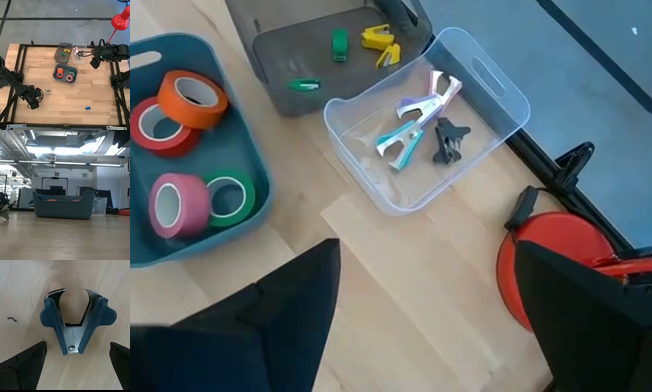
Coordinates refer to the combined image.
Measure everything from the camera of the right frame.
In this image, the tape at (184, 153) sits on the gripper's left.
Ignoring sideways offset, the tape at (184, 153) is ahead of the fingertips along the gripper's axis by 28 centimeters.
